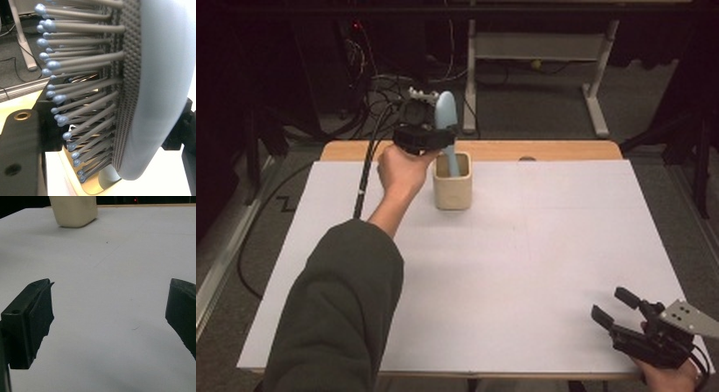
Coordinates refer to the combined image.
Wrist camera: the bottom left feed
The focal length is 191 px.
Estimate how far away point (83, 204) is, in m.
0.390
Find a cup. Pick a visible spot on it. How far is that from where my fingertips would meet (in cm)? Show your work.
Where the fingertips would meet: at (109, 298), depth ~ 11.2 cm
Cup: at (71, 202), depth ~ 37.7 cm
Forward = object depth - fingertip depth = 37.7 - 11.2 = 26.5 cm
Right of the fingertips ~ -5.4 cm
Down from the fingertips ~ -17.4 cm
Total distance = sqrt(forward**2 + right**2 + down**2) = sqrt(26.5**2 + (-5.4)**2 + (-17.4)**2) = 32.2 cm
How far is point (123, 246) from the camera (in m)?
0.301
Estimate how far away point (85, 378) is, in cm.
13.7
